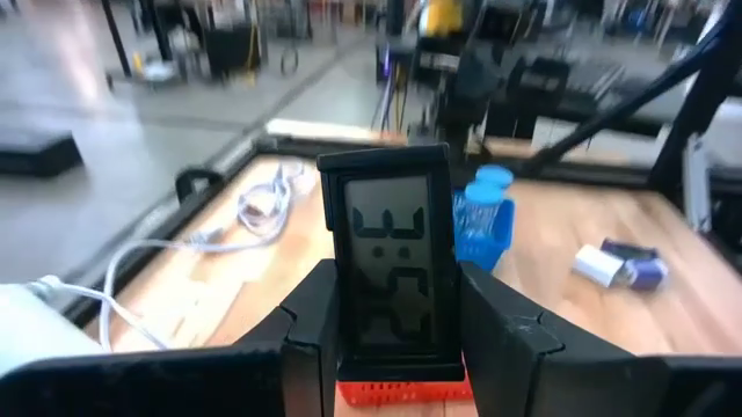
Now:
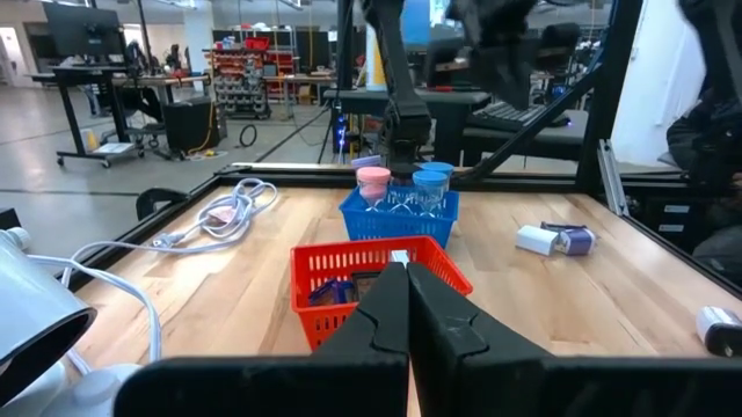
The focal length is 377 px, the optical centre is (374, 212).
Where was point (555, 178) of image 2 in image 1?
[626, 172]
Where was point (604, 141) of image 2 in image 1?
[695, 139]
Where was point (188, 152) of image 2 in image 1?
[229, 75]
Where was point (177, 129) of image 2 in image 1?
[219, 54]
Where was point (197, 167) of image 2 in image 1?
[239, 95]
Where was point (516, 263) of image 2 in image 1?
[570, 293]
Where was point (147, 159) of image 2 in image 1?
[191, 84]
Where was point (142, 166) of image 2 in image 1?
[186, 91]
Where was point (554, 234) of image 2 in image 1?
[619, 263]
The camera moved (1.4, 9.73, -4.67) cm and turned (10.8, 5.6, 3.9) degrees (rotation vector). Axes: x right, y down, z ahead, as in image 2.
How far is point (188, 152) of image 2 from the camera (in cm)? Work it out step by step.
Same point in image 1: (229, 75)
Lens distortion: small
Without the rotation = (229, 75) rotated by (-10.8, -5.6, -3.9) degrees = (186, 158)
Shift in y = 158 - 152 = 6 px, too small to triangulate
Depth ~ 399.5 cm
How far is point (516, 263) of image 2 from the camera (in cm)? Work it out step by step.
Same point in image 1: (570, 293)
Lens distortion: small
Without the rotation = (570, 293) rotated by (-10.8, -5.6, -3.9) degrees = (542, 353)
Shift in y = 353 - 263 = 90 px
Pixels from centre = 353 - 212 = 141 px
Depth = (focal length * move down - pixels from centre * move ahead) / shift = (377 * 9.73 - 141 * (-4.67)) / 90 = (3668.21 - (-658.47)) / 90 = 4326.68 / 90 = 48.1 cm
